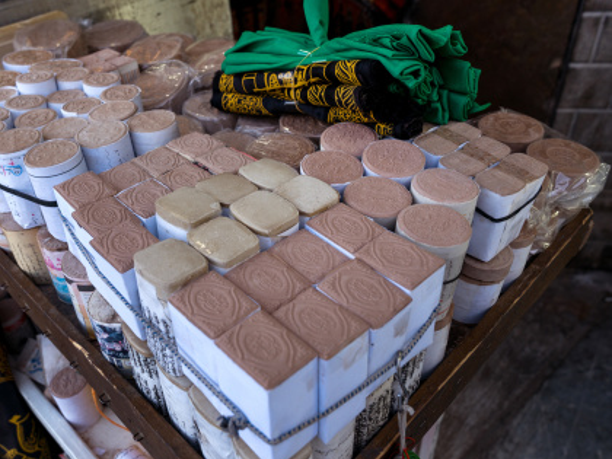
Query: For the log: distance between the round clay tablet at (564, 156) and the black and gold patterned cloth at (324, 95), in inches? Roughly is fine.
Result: 13 inches.
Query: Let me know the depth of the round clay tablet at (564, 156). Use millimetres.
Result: 880 millimetres.
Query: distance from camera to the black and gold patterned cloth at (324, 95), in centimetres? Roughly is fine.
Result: 91 centimetres.
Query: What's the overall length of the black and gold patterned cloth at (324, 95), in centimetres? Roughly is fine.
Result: 28 centimetres.
